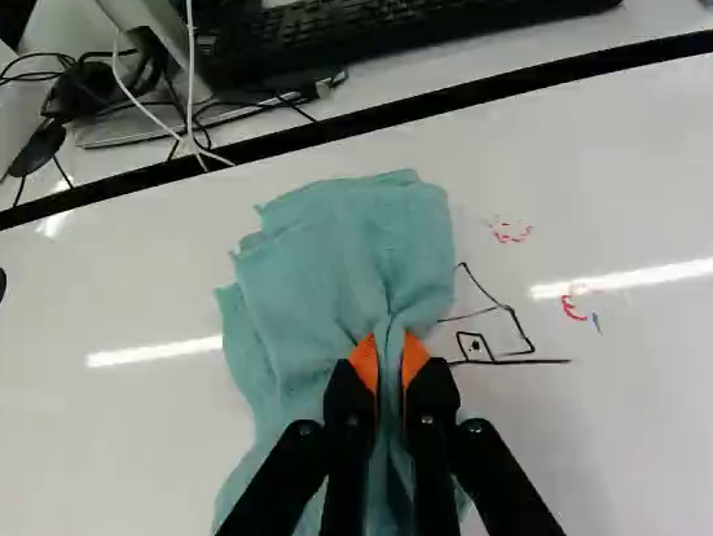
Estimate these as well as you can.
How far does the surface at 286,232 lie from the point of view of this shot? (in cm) I'd say 24.2cm.
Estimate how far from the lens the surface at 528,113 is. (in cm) It's roughly 27.7cm from the lens.
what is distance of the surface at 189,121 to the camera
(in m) That's 0.339m.
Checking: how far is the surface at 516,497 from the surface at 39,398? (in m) Best guess: 0.366m.
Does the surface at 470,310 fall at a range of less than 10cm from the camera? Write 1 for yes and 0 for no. 0
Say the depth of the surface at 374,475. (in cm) It's roughly 13.8cm from the lens.
